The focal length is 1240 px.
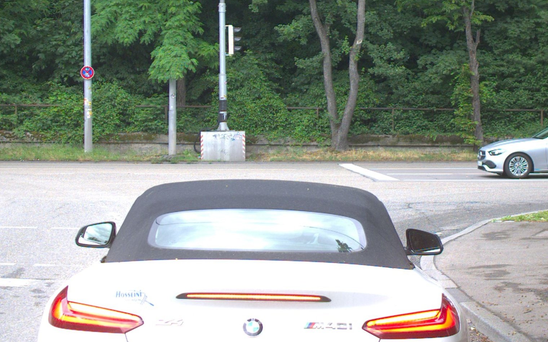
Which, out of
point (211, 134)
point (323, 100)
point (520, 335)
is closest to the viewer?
point (520, 335)

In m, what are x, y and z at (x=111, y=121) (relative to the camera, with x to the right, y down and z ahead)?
(-5.38, -1.61, 40.90)

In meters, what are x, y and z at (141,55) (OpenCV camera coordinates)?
(-4.63, -4.04, 43.30)

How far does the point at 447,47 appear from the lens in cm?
4356

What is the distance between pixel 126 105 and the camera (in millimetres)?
41020

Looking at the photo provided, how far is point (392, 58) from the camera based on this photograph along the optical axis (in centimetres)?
4038

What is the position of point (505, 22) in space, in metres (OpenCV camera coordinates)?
(8.02, -5.11, 42.67)

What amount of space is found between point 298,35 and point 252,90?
273 cm

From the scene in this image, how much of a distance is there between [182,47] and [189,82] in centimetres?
235

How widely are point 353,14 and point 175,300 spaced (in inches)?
1430

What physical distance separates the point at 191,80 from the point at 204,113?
125 cm

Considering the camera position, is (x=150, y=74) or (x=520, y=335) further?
(x=150, y=74)

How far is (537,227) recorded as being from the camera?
17540 mm

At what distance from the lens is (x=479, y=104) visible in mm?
39926

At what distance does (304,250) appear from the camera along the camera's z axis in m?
5.39

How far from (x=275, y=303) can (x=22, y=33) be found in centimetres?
3805

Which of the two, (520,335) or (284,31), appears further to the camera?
(284,31)

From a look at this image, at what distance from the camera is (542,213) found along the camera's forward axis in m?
21.0

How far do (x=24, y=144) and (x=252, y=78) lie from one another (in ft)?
25.6

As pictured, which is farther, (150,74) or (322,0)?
(150,74)

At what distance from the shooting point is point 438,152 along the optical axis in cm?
4077

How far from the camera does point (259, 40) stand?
43.5 m

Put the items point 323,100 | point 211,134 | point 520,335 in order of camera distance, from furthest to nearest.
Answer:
point 323,100 > point 211,134 > point 520,335
